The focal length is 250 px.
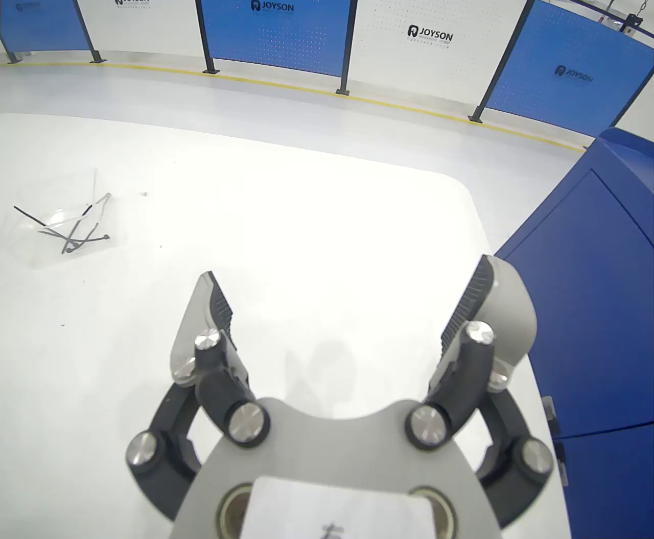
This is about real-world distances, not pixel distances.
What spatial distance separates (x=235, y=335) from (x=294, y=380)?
0.067 metres

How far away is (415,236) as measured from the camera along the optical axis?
33.0 cm

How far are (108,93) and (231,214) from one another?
309.4 cm

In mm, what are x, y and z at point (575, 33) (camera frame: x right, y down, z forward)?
(2067, -1927, 1880)

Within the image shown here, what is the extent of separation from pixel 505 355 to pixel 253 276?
0.230 metres

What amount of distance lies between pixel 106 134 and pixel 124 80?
10.081 feet

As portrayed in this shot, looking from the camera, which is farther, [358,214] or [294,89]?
[294,89]

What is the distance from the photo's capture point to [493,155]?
6.946ft

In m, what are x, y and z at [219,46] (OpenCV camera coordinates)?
(-1.202, -2.210, 2.422)

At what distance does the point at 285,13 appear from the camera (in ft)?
7.043

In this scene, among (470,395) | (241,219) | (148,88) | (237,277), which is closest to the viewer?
(470,395)

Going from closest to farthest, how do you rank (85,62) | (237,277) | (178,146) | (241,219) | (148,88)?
(237,277), (241,219), (178,146), (148,88), (85,62)

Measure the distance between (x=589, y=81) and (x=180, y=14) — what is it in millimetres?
4019

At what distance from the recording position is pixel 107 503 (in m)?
0.136

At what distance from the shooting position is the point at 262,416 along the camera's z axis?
0.184ft

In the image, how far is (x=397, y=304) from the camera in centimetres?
26.2

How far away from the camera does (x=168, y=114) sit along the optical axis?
194.3 cm

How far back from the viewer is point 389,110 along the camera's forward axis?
8.168 ft

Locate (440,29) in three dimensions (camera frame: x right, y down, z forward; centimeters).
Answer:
(93.7, -203.3, 208.5)

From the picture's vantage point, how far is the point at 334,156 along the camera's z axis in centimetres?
42.9

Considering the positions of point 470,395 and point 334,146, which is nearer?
point 470,395

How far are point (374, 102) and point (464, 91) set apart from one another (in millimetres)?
899

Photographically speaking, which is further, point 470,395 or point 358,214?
point 358,214
